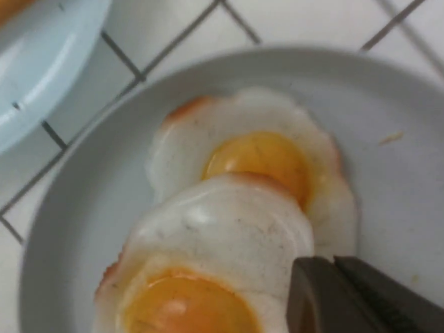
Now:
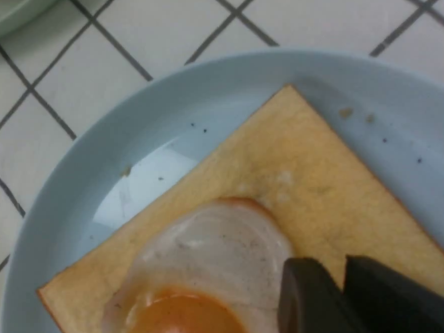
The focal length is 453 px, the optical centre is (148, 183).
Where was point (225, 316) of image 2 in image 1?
moved
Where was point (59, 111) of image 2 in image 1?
out of view
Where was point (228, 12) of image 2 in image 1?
out of view
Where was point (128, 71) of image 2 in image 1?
out of view
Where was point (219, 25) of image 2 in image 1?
out of view
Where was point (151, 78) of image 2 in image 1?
out of view
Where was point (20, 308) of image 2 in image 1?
out of view
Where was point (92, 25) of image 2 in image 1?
out of view
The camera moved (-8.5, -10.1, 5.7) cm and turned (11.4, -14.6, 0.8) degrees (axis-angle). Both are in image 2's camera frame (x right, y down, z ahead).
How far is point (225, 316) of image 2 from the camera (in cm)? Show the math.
Match in image 1: it moved, so can't triangulate
Depth ≈ 14.3 cm
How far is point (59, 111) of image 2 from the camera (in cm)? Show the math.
Match in image 1: out of view, so can't triangulate
Depth ≈ 20.2 cm
